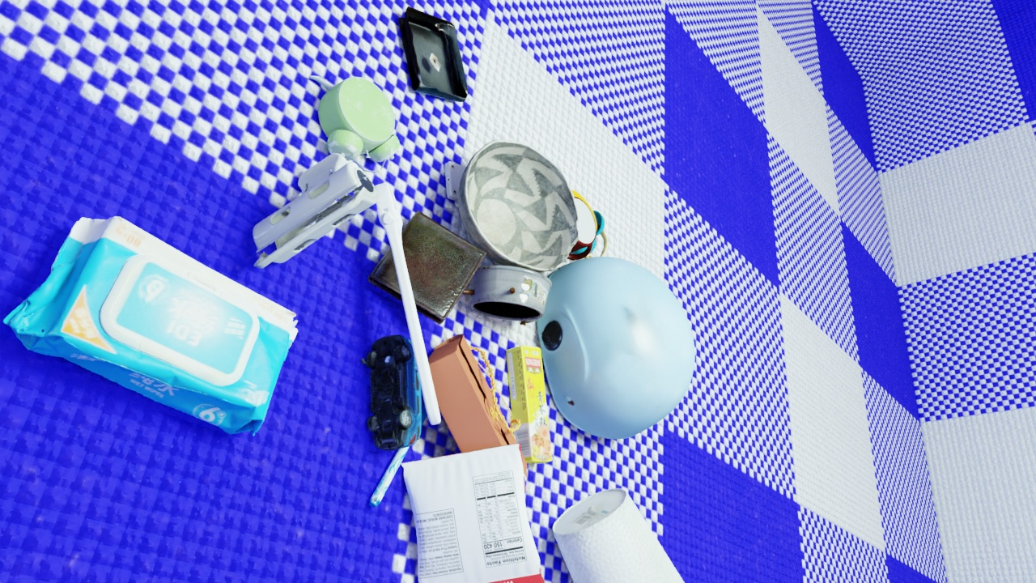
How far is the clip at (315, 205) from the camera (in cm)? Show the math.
Opposite edges: (254, 264), (374, 186)
Actual size across the line of sight ≈ 14.1 cm
Size in the image = √((374 − 254)² + (264 − 186)²) = 143 px
Focal length ≈ 740 px
Distance = focal length × actual size ÷ size in the image = 740 × 14.1 ÷ 143 = 73.0 cm
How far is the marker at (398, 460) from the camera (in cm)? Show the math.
Opposite edges: (419, 423), (373, 506)
Actual size across the line of sight ≈ 10.1 cm
Size in the image = √((419 − 373)² + (506 − 423)²) = 95 px
Distance = focal length × actual size ÷ size in the image = 740 × 10.1 ÷ 95 = 78.7 cm
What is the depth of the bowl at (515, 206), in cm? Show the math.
Opposite edges: (515, 143), (515, 266)
Actual size across the line of sight ≈ 15.9 cm
Size in the image = 266 − 143 = 123 px
Distance = focal length × actual size ÷ size in the image = 740 × 15.9 ÷ 123 = 95.7 cm
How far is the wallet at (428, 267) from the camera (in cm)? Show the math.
Opposite edges: (385, 253), (458, 300)
Actual size across the line of sight ≈ 10.0 cm
Size in the image = √((458 − 385)² + (300 − 253)²) = 87 px
Distance = focal length × actual size ÷ size in the image = 740 × 10.0 ÷ 87 = 85.1 cm
